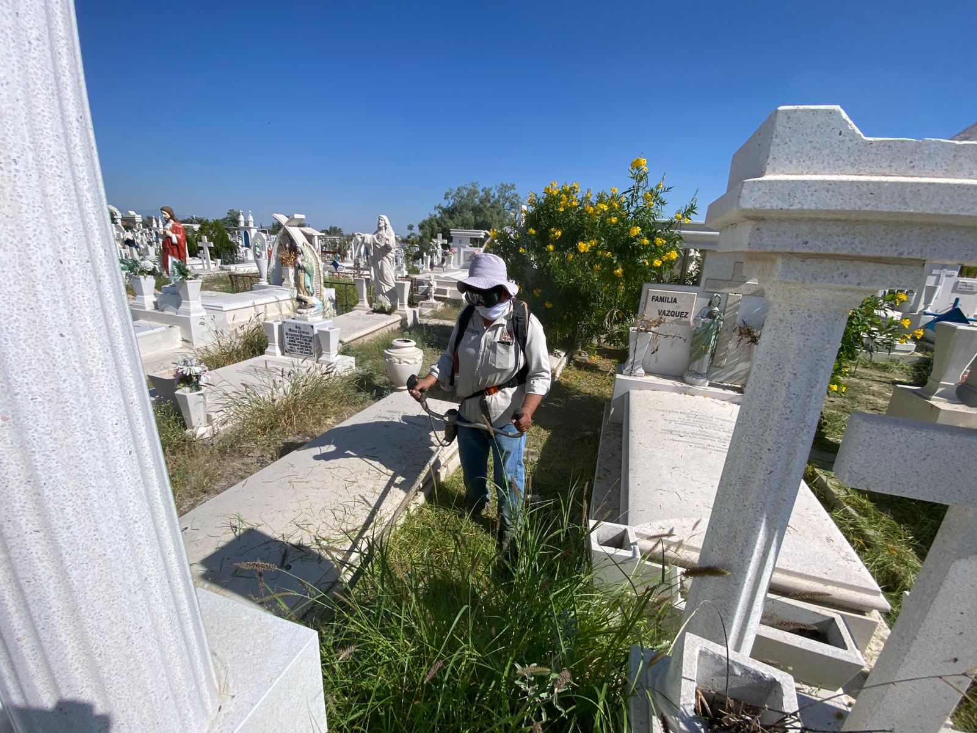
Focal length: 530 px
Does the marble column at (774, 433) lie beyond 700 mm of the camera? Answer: Yes.
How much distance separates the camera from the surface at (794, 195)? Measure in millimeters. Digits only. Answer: 1369
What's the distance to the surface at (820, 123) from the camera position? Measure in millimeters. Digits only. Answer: 1358
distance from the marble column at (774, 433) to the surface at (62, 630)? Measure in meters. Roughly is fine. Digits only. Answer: 1.96
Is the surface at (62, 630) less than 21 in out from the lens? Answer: No.
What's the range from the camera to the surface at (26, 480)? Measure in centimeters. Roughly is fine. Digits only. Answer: 117
